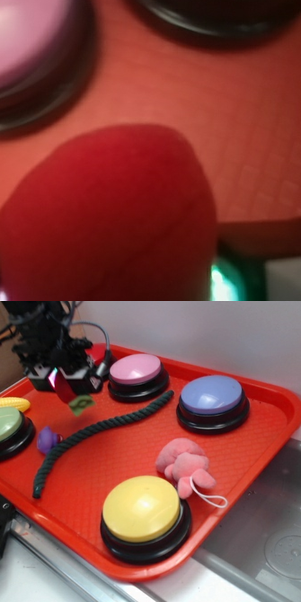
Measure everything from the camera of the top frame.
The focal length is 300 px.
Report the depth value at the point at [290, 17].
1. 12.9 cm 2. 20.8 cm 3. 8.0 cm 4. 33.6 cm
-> 1
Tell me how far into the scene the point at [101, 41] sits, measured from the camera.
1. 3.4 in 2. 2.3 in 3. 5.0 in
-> 3
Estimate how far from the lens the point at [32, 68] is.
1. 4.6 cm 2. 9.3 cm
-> 2
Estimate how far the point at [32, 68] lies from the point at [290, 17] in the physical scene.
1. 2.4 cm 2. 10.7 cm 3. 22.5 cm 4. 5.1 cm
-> 2
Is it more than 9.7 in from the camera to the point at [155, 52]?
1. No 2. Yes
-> 1
